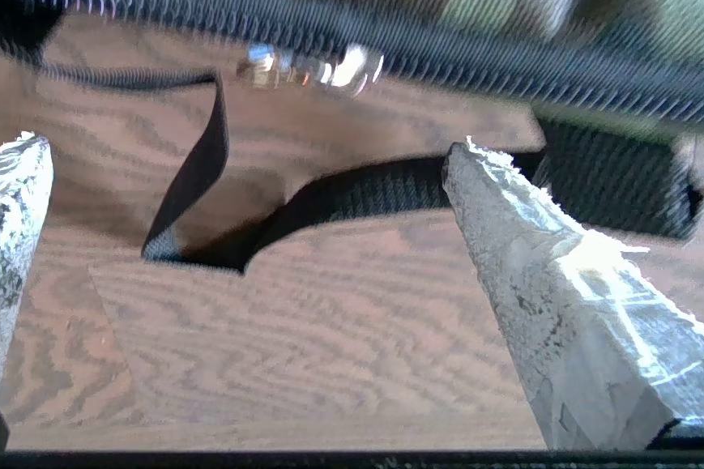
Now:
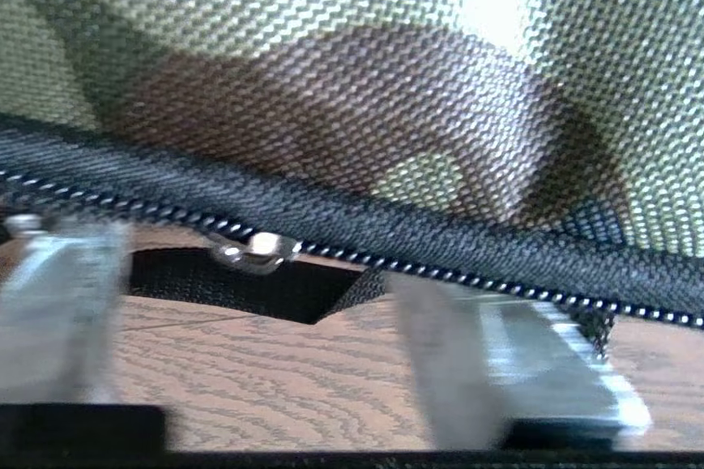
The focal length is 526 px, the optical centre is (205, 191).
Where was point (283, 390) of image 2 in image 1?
[340, 308]
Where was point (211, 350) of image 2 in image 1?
[272, 270]
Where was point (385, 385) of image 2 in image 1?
[439, 303]
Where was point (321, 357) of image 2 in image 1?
[377, 276]
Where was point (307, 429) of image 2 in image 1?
[363, 346]
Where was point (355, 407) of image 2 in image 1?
[409, 324]
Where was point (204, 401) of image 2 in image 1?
[265, 319]
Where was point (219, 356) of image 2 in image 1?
[280, 275]
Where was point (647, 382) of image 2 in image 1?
out of view
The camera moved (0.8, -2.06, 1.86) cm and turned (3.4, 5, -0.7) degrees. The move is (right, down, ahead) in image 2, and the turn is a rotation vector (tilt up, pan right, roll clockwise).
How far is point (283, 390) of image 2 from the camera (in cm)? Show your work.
Match in image 1: (340, 308)
Lens distortion: small
Without the rotation = (340, 308) rotated by (-3.4, -5, 0.7) degrees = (292, 340)
Shift in y = 340 - 390 = -50 px
Pixels from centre = 340 - 191 = 149 px
Depth = (focal length * move down - pixels from centre * move ahead) / shift = (526 * (-2.06) - 149 * 1.86) / (-50) = (-1083.56 - 277.14) / (-50) = -1360.7 / (-50) = 27.2 cm
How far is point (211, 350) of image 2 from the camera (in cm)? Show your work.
Match in image 1: (272, 270)
Lens distortion: small
Without the rotation = (272, 270) rotated by (-3.4, -5, 0.7) degrees = (225, 302)
Shift in y = 302 - 350 = -48 px
Pixels from centre = 302 - 191 = 111 px
Depth = (focal length * move down - pixels from centre * move ahead) / shift = (526 * (-2.06) - 111 * 1.86) / (-48) = (-1083.56 - 206.46) / (-48) = -1290.02 / (-48) = 26.9 cm
